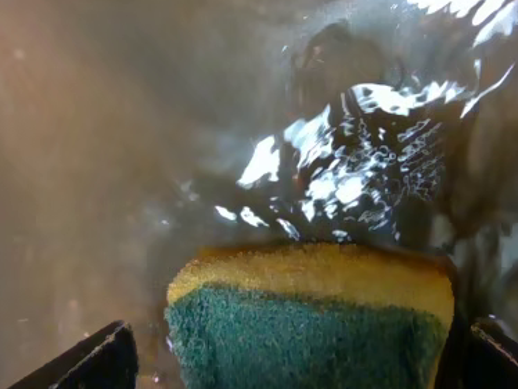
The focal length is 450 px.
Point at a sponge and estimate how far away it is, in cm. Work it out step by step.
Location: (309, 324)
Edges: (171, 338), (445, 338)
Apparent size = 445 − 171 = 274 px
True size ≈ 5.2 cm
Distance = focal length × true size ÷ apparent size = 450 × 5.2 ÷ 274 = 8.5 cm
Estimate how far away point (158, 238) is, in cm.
10.7
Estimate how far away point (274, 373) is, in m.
0.085
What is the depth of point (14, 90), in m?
0.111
